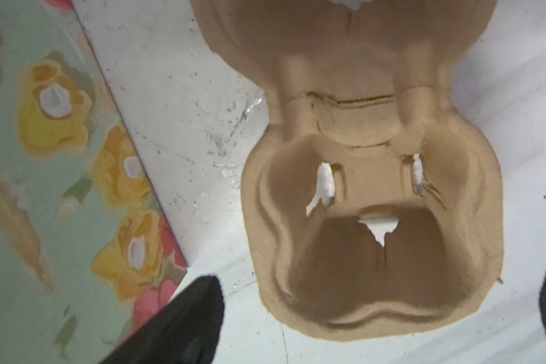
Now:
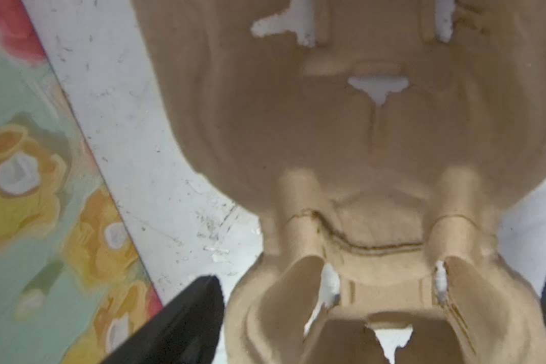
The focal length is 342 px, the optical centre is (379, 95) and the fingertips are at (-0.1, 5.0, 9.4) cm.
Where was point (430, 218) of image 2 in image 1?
[400, 86]
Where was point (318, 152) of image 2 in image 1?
[308, 45]
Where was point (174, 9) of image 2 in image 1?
out of view
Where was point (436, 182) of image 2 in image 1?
[402, 54]
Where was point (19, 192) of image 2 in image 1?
[56, 116]
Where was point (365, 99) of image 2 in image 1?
[343, 8]
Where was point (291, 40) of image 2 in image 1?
out of view
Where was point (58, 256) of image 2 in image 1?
[88, 174]
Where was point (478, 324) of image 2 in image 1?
[446, 182]
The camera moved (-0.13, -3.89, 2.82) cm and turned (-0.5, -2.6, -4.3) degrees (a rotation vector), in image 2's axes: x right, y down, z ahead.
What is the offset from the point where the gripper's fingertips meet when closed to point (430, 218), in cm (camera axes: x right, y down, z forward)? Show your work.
Same point in image 1: (400, 86)
Lens distortion: small
With the camera's turn undone = (400, 86) rotated by (0.5, 2.6, 4.3) degrees = (416, 85)
Parallax in y = 85 - 218 = -133 px
Pixels from centre = 85 - 95 = -10 px
Depth = (focal length * move down - pixels from centre * move ahead) / parallax = (342 * (-3.89) - (-10) * 2.82) / (-133) = (-1330.38 - (-28.2)) / (-133) = -1302.18 / (-133) = 9.8 cm
Right of the camera: about 1.5 cm
Down from the camera: about 3.3 cm
From the fingertips = (right, down, depth) - fingertips = (1.5, 3.3, 9.8) - (-0.1, 5.0, 9.4) = (1.6, -1.7, 0.4) cm
Would the fingertips close on that exact spot? maybe
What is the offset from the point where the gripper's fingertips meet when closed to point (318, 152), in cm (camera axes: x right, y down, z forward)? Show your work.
Same point in image 1: (308, 45)
Lens distortion: small
With the camera's turn undone = (308, 45) rotated by (0.5, 2.6, 4.3) degrees = (328, 38)
Parallax in y = 38 - 152 = -114 px
Pixels from centre = 38 - 95 = -57 px
Depth = (focal length * move down - pixels from centre * move ahead) / parallax = (342 * (-3.89) - (-57) * 2.82) / (-114) = (-1330.38 - (-160.74)) / (-114) = -1169.64 / (-114) = 10.3 cm
Right of the camera = (x - centre x) * depth / focal length = (318 - 379) * 10.3 / 342 = -1.8 cm
Down from the camera = (y - centre y) * depth / focal length = (152 - 95) * 10.3 / 342 = 1.7 cm
From the fingertips = (right, down, depth) - fingertips = (-1.8, 1.7, 10.3) - (-0.1, 5.0, 9.4) = (-1.7, -3.3, 0.9) cm
Would the fingertips close on that exact spot? no
